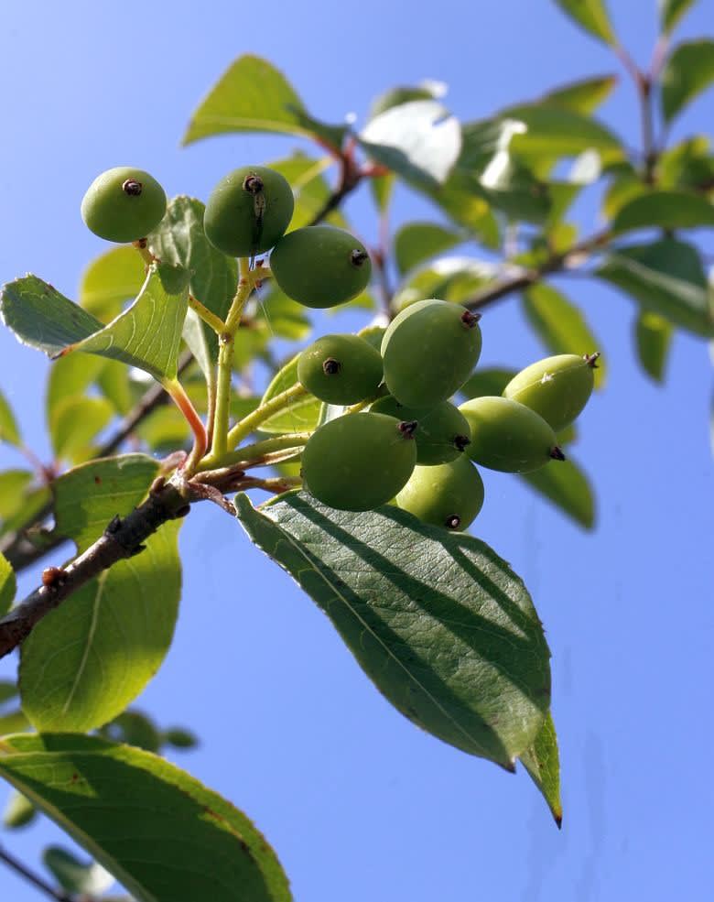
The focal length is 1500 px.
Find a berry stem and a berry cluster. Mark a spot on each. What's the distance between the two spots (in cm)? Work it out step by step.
Berry stem: at (256, 451), depth ≈ 16.4 cm
Berry cluster: at (367, 374), depth ≈ 15.3 cm
Difference in the image plane ≈ 1.4 cm
Depth difference = 16.4 − 15.3 = 1.1 cm
Total distance = √(difference in the image plane² + depth difference²) = √(1.4² + 1.1²) = 1.8 cm
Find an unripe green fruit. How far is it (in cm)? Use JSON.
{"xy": [359, 461], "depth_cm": 14.3}
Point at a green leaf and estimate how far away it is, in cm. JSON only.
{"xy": [420, 616], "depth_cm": 15.6}
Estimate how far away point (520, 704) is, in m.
0.147
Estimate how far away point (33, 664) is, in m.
0.192
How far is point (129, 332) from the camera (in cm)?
15.5
